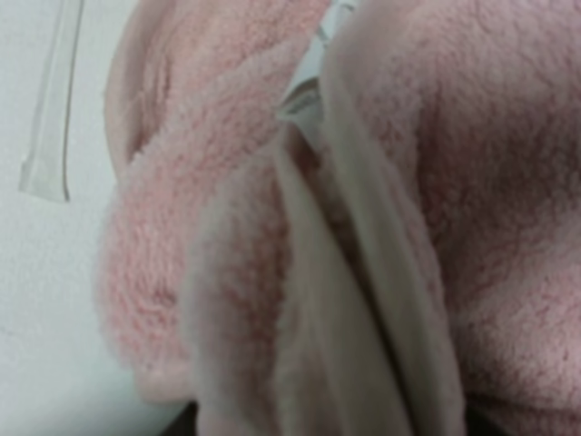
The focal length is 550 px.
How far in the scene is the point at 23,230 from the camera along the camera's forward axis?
102mm

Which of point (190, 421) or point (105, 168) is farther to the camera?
point (105, 168)

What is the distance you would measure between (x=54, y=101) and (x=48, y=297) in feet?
0.12

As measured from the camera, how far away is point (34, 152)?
102 millimetres

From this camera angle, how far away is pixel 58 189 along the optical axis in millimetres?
104

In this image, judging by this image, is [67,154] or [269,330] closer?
[269,330]

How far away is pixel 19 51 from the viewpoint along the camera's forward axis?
98 millimetres

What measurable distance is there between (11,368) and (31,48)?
0.06 meters

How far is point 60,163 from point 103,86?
0.055 ft

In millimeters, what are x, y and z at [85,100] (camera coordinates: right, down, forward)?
(-40, -23, 105)

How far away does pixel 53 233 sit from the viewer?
0.341 feet

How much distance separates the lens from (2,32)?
0.10 m

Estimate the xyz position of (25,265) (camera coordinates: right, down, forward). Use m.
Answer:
(-0.050, 0.008, 0.102)

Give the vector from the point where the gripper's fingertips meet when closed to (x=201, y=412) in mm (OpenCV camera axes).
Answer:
(-18, -1, -40)

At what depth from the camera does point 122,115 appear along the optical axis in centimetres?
10.6

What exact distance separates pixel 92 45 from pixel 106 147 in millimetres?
19

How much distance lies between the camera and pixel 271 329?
0.08m

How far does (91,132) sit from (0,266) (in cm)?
2.9

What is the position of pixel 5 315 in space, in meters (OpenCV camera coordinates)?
(-0.053, 0.017, 0.101)

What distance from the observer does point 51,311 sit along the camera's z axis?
0.10 meters

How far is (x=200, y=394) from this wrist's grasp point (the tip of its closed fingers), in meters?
0.04

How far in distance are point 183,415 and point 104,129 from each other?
0.182 feet

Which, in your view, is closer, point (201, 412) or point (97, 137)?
point (201, 412)
